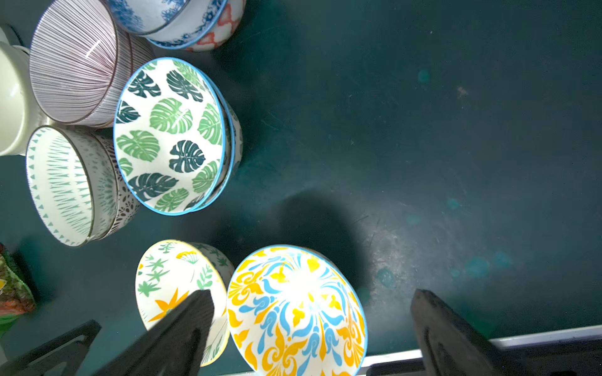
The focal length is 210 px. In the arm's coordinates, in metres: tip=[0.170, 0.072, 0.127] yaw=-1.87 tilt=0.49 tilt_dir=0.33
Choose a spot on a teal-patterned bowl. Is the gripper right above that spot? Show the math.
Teal-patterned bowl: pixel (172, 135)
Spot straight below the gripper: (344, 231)
Error right in the image: about -0.183 m
Error up in the image: about 0.090 m
Image right, in the arm's axes = (cos(yaw), sin(yaw)) = (cos(-1.87), sin(-1.87)) = (-0.295, -0.956)
Image up, in the arm's axes = (-sin(yaw), cos(yaw)) = (0.956, -0.295)
Move = error right * image right + error up * image up = -0.183 * (-0.295, -0.956) + 0.090 * (0.956, -0.295) = (0.140, 0.148) m
New position = tip + move = (0.170, 0.072) + (0.140, 0.148) = (0.310, 0.220) m
Distance to move = sqrt(0.140^2 + 0.148^2) = 0.204 m
Lined up (within 0.02 m)? 0.204 >= 0.02, so no
